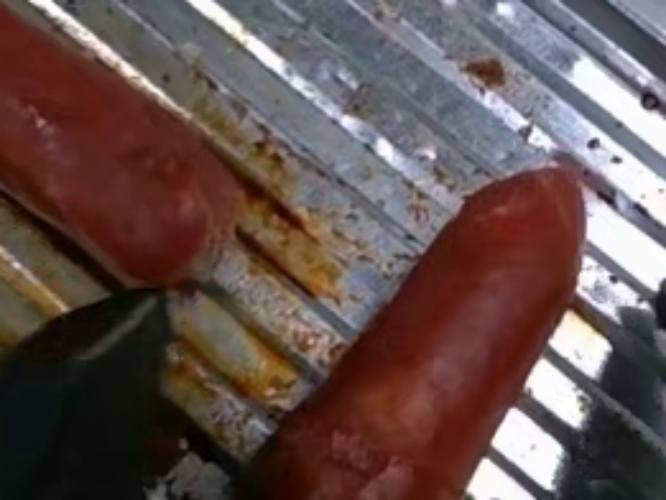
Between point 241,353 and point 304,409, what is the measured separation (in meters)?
0.014

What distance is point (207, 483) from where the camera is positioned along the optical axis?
0.105 metres

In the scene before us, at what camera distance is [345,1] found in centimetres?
12.2

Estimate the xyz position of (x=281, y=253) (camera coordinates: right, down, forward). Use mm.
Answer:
(-6, 0, 113)

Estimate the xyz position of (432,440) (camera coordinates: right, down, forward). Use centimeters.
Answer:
(0.9, 1.7, 9.2)

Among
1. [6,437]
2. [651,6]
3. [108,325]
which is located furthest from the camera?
[651,6]

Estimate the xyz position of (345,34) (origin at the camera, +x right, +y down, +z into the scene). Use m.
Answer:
(0.002, -0.026, 0.121)

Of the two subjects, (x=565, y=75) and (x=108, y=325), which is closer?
(x=108, y=325)

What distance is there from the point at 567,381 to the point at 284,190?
3.8cm

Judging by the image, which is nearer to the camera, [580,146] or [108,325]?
[108,325]

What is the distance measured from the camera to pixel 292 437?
94 mm

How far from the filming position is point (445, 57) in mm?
120

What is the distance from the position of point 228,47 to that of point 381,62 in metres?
0.018

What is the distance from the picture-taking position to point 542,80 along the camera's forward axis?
0.393 feet

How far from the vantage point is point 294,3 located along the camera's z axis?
12.1 centimetres

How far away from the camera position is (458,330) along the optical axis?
0.097 m

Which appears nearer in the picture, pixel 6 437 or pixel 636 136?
pixel 6 437

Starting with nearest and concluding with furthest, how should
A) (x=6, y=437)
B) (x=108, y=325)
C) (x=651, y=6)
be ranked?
(x=6, y=437) < (x=108, y=325) < (x=651, y=6)

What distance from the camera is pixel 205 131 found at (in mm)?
116

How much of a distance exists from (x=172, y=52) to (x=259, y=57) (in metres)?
0.010

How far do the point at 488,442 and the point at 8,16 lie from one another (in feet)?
0.216

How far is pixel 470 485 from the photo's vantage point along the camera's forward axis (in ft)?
0.352
